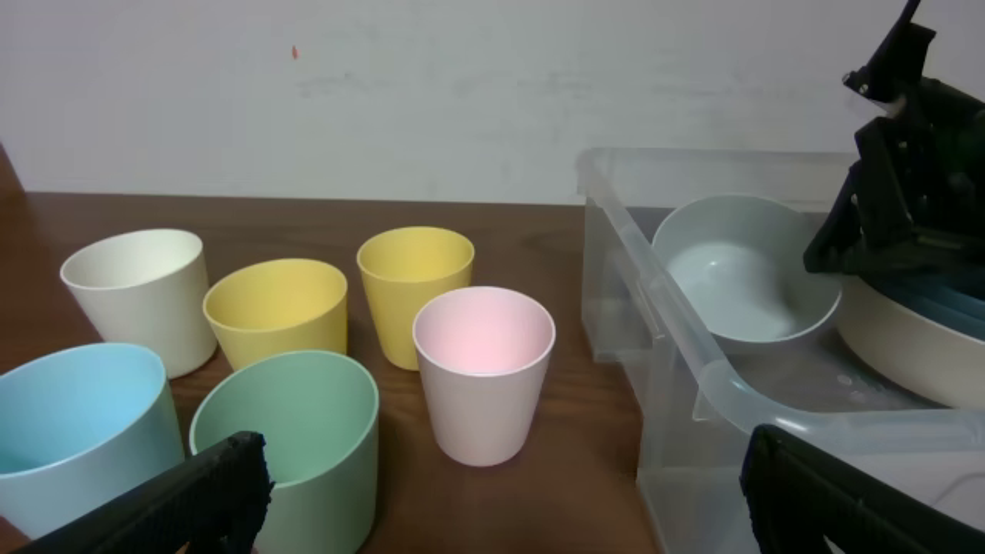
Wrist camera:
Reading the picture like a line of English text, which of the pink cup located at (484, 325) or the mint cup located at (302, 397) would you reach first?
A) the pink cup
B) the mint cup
B) the mint cup
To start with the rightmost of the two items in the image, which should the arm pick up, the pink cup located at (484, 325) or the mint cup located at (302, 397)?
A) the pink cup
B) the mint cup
A) the pink cup
